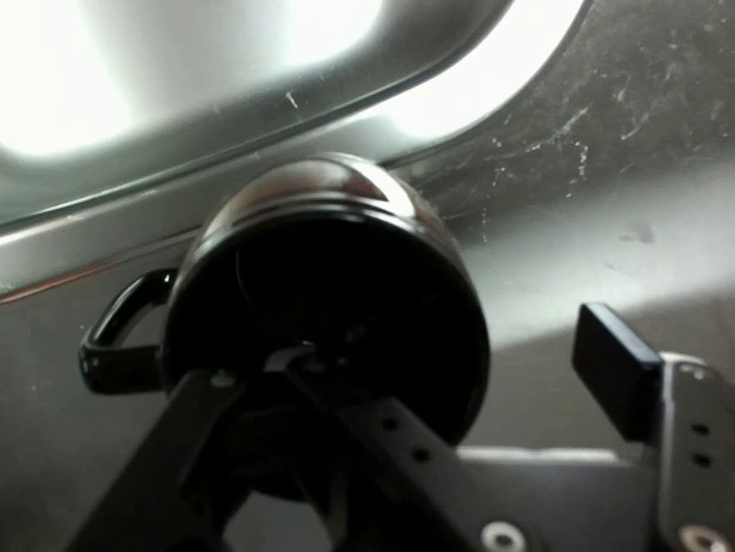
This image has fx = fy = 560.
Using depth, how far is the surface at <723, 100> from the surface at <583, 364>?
15.5cm
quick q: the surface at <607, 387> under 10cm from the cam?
No
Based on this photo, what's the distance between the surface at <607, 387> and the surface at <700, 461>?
5.9cm
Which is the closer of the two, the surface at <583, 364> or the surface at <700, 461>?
The surface at <700, 461>
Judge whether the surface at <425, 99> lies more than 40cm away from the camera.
No
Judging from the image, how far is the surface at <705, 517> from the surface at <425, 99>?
17.4cm
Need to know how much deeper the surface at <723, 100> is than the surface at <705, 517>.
16.8cm
